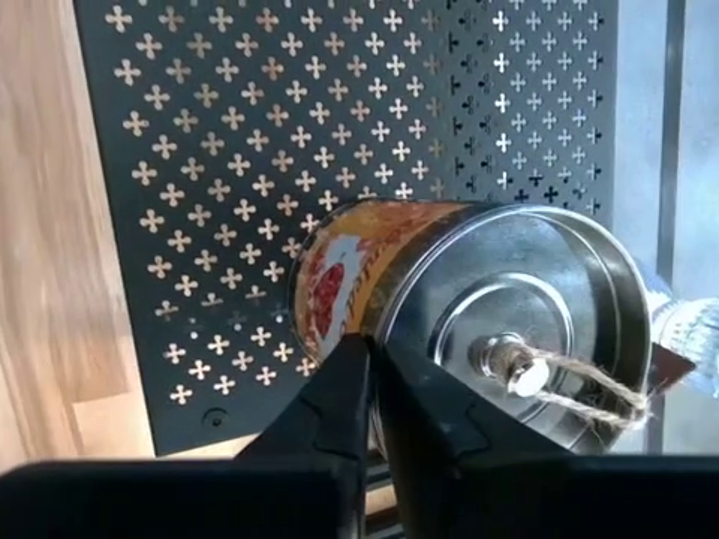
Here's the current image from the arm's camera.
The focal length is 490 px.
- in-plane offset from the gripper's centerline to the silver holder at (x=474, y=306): right: 23 mm; up: 7 mm
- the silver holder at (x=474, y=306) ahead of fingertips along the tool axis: 10 mm
